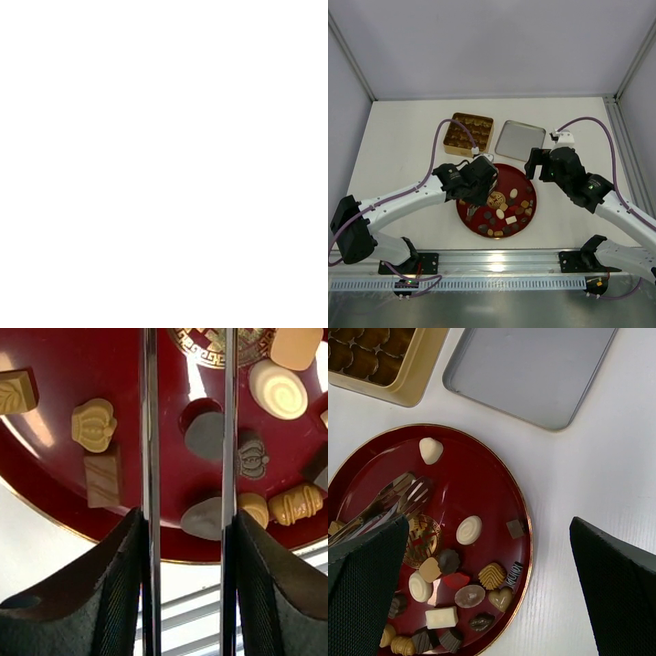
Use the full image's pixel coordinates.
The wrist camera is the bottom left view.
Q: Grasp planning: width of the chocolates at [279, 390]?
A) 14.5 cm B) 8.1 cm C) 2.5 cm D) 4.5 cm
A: C
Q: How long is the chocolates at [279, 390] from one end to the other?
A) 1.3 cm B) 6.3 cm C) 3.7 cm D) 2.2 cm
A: C
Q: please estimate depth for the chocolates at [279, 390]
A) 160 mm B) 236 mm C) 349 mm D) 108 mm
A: B
